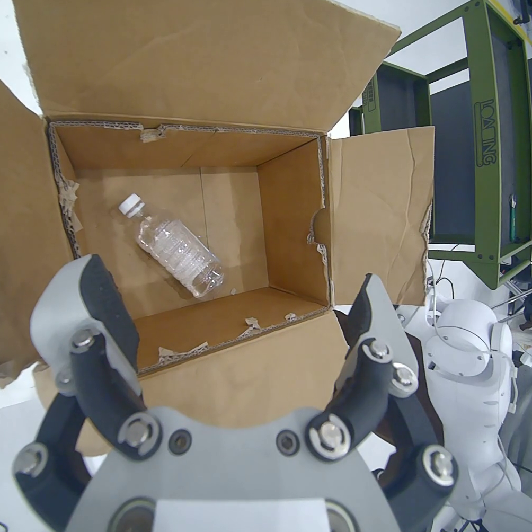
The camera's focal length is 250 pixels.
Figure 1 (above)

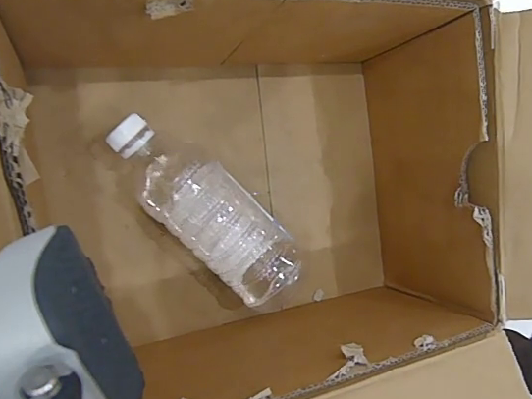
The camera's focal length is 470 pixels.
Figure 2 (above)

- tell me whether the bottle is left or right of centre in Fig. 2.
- Left
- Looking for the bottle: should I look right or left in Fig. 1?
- Left
